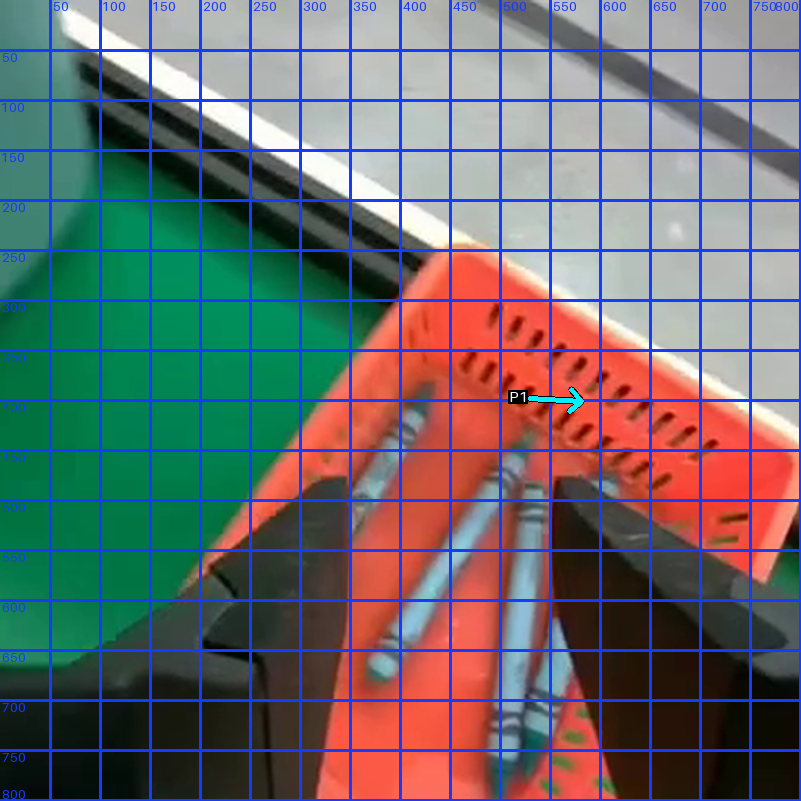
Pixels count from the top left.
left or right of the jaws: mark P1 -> right
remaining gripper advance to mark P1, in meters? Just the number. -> 0.105
